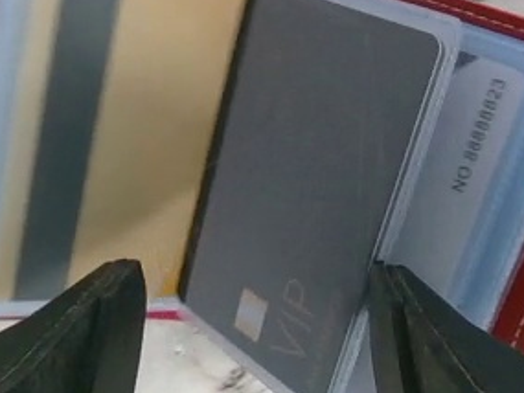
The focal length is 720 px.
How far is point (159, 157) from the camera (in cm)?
17.4
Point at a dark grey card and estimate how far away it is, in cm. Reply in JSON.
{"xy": [328, 83], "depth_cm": 15.6}
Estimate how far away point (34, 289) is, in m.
0.172
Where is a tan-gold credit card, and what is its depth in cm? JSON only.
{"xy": [131, 28], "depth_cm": 15.7}
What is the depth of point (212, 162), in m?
0.180
